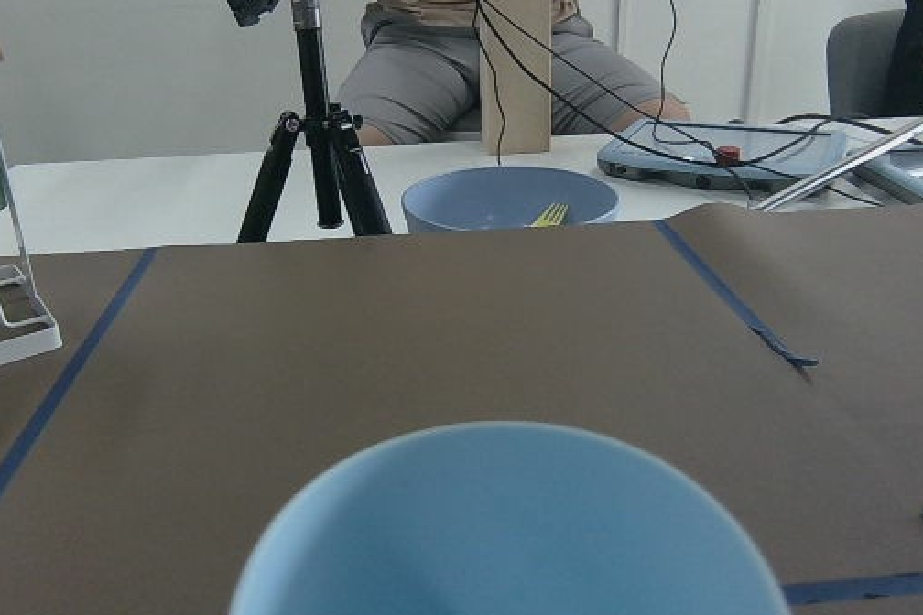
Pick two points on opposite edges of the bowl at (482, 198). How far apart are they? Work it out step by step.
Actual span ≈ 19.2 cm
Opposite edges: (404, 203), (612, 190)
Apparent span = √((612 − 404)² + (203 − 190)²) = 208 px
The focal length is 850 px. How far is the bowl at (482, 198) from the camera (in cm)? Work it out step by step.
Depth = focal length × actual span / apparent span = 850 × 19.2 / 208 = 78.5 cm
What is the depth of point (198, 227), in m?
1.003
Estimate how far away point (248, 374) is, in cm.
47.5
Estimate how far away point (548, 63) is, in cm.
121.5
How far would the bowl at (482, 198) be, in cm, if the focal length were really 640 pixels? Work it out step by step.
Depth = focal length × actual span / apparent span = 640 × 19.2 / 208 = 59.1 cm
